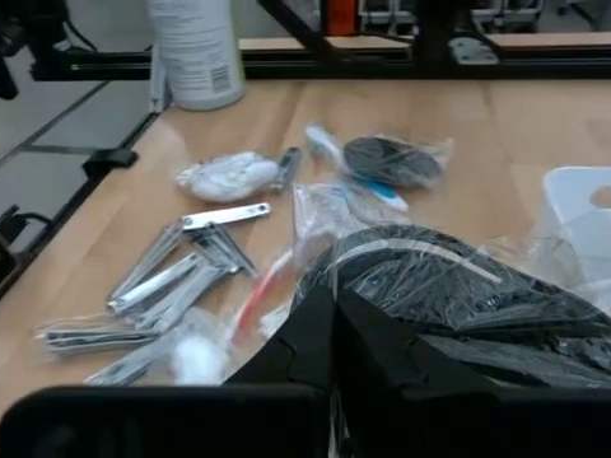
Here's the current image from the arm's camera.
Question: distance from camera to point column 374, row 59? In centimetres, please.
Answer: Roughly 59.2 centimetres.

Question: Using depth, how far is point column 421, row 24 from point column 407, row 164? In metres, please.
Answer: Roughly 0.264 metres.

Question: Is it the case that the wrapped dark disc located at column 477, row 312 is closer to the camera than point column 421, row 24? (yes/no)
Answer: yes

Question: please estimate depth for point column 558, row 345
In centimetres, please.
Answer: Roughly 11.8 centimetres from the viewpoint.

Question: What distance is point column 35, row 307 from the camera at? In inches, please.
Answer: Around 12.3 inches.

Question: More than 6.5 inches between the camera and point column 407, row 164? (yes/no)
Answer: yes

